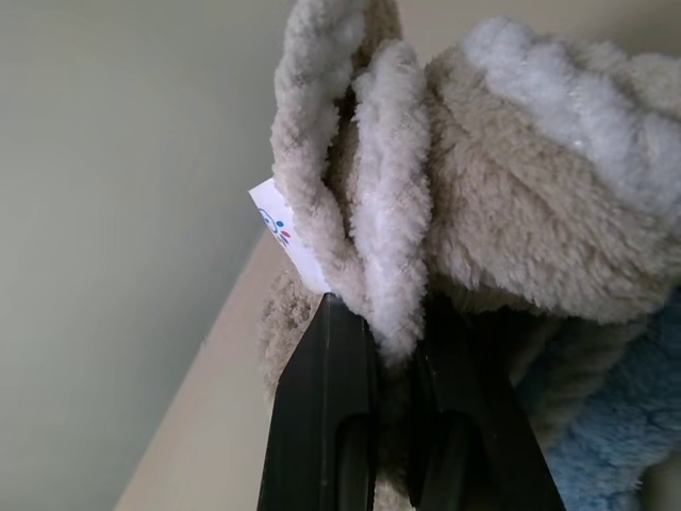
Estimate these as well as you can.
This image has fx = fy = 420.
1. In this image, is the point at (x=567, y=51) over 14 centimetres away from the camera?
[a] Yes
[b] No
[b]
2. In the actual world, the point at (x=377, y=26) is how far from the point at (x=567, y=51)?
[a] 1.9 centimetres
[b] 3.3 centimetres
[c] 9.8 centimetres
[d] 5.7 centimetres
[b]
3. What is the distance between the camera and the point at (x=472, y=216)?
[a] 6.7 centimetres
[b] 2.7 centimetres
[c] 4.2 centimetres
[a]
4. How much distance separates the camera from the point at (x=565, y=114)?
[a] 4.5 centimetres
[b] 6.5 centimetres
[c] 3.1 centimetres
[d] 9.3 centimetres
[b]
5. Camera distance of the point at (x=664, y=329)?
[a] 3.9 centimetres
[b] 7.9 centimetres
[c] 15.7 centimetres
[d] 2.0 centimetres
[b]
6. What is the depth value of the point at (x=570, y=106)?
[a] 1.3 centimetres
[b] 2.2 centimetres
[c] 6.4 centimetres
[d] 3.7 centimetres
[c]
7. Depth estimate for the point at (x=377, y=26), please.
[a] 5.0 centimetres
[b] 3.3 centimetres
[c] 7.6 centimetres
[c]
